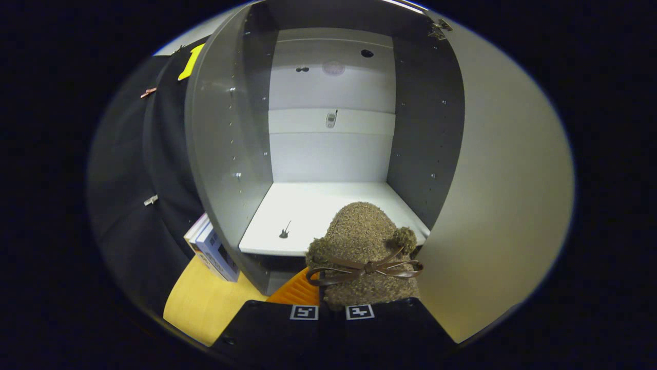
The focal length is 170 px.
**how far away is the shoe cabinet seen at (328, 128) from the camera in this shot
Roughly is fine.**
41 cm

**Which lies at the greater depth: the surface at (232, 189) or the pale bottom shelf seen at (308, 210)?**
the pale bottom shelf seen at (308, 210)

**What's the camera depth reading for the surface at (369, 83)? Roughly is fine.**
35 cm

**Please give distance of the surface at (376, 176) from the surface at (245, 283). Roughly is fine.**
59 cm

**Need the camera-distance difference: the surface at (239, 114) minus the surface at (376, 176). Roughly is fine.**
-28 cm

